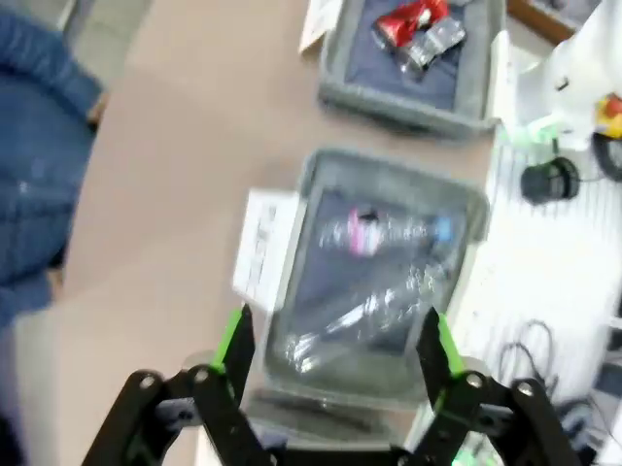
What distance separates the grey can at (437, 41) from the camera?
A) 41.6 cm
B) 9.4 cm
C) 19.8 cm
A
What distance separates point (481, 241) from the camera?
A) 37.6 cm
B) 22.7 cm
A
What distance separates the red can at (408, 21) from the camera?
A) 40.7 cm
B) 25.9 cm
A
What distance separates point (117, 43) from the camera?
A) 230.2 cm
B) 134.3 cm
B
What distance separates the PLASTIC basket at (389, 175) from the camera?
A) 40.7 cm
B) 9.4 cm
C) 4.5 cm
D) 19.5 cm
A
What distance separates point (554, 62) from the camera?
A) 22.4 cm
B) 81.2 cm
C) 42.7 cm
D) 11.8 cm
C
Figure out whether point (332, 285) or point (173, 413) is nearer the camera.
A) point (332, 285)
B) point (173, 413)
B
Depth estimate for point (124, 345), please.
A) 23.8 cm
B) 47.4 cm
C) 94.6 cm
B
